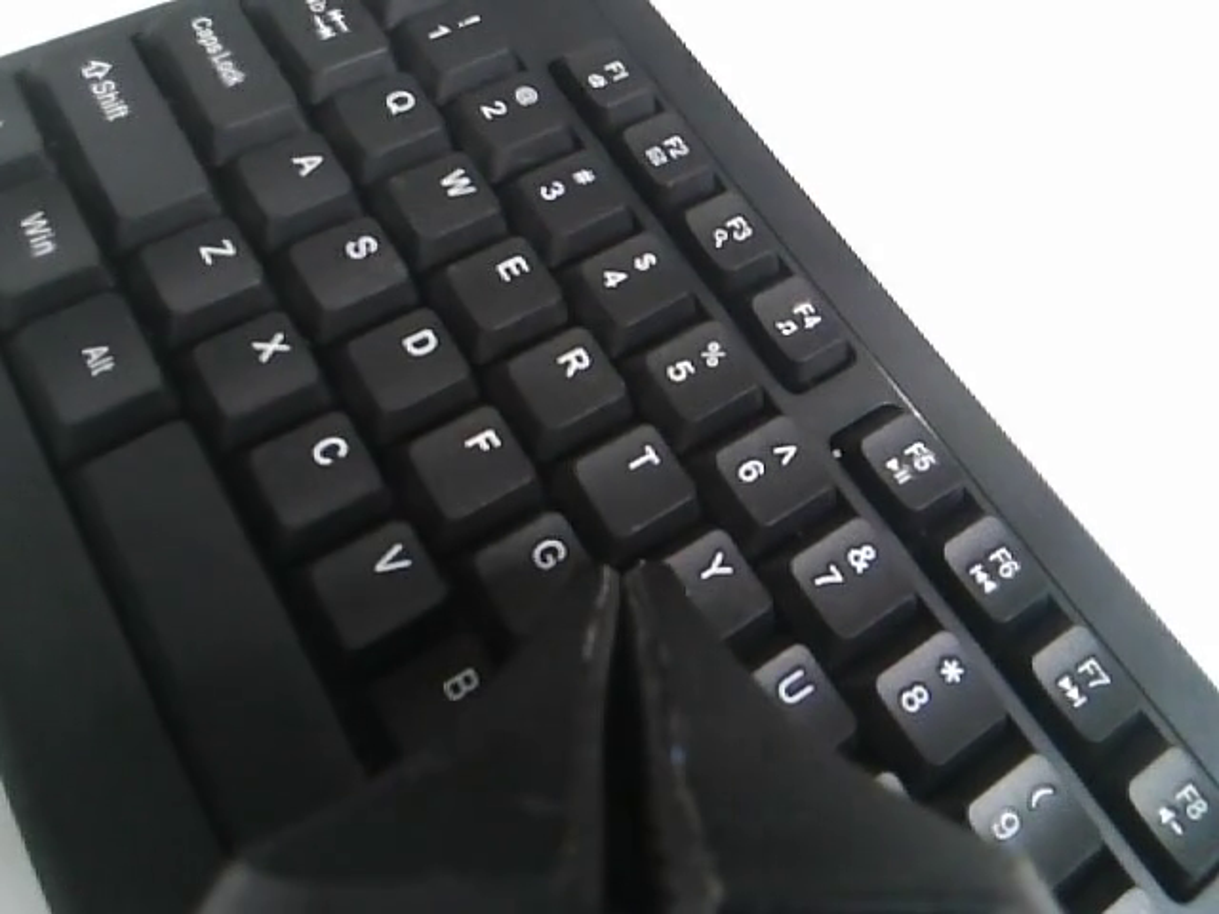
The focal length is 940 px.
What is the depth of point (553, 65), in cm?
16.8
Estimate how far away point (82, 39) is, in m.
0.162
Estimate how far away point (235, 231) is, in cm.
14.6
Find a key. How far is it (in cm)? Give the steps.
Location: (418, 360)
Edge pixels: (351, 404), (458, 350)
Span in the image = √((458 - 351)² + (404 - 350)²) = 120 px
Physical span ≈ 1.7 cm
Distance = focal length · physical span / span in the image = 940 · 1.7 / 120 = 13.3 cm
